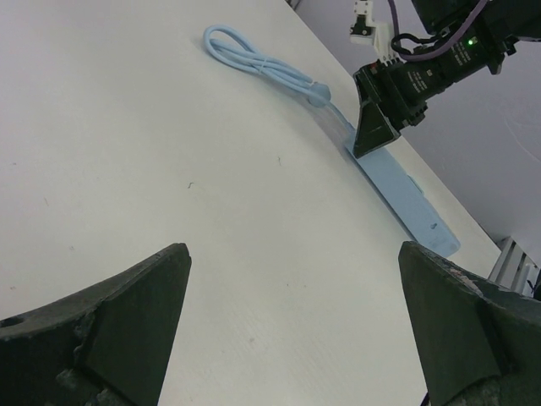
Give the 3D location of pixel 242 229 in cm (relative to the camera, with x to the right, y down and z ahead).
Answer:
(-2.7, 2.7, 36.8)

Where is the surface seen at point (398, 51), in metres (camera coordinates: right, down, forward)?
(0.164, -0.194, 0.454)

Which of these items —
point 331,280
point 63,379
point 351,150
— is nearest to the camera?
point 63,379

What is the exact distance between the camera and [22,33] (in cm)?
37.5

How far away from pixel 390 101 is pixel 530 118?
1.236ft

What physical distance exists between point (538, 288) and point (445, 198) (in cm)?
26.8

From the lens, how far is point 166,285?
126 mm

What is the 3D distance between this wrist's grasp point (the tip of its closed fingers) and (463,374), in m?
0.08

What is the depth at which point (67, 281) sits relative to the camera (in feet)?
0.86

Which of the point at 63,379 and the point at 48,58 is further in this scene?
the point at 48,58

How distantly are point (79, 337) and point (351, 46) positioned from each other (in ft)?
2.87

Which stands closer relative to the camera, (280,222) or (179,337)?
(179,337)

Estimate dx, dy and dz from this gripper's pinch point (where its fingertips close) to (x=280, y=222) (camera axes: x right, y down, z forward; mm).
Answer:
(1, 2, 252)

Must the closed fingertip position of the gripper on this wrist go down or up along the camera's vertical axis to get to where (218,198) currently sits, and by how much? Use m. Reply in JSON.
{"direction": "up", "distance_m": 0.024}

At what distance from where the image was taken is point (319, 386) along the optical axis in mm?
309

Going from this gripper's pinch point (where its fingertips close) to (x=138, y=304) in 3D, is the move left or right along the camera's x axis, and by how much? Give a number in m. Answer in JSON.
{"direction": "left", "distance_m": 0.046}

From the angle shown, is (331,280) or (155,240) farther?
(331,280)

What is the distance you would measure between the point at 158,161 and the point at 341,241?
0.22 m

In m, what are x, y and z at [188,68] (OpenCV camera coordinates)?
(-0.105, -0.175, 0.482)

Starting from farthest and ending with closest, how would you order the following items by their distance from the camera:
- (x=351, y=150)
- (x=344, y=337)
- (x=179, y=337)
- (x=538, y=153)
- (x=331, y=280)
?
1. (x=538, y=153)
2. (x=351, y=150)
3. (x=331, y=280)
4. (x=344, y=337)
5. (x=179, y=337)

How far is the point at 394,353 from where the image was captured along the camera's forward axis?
1.221ft

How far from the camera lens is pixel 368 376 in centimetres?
33.8

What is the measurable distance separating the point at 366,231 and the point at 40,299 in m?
0.36

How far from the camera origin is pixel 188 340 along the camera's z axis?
0.914 ft

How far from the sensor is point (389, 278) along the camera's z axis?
1.438 ft

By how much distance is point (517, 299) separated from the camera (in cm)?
8.5

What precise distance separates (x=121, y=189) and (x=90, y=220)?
1.63 inches
